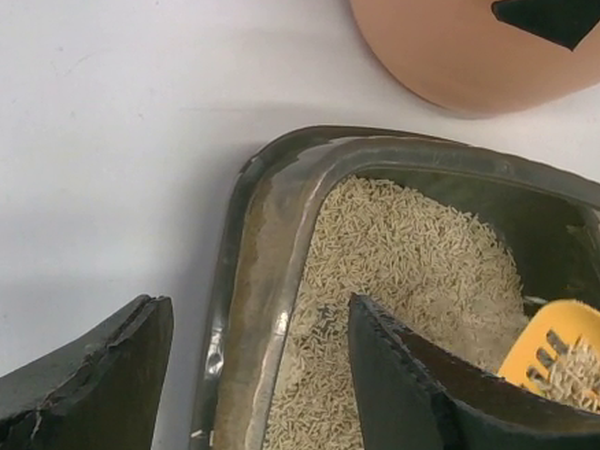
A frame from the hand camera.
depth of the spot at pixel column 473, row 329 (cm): 37.8
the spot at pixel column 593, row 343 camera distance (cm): 23.0
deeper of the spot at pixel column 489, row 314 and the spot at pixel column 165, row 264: spot at pixel column 489, row 314
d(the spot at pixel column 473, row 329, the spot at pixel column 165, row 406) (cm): 21.3
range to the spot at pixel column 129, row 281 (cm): 31.9
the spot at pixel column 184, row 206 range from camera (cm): 33.7
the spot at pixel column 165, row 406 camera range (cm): 31.4
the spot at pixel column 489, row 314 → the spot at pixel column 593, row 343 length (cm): 15.8
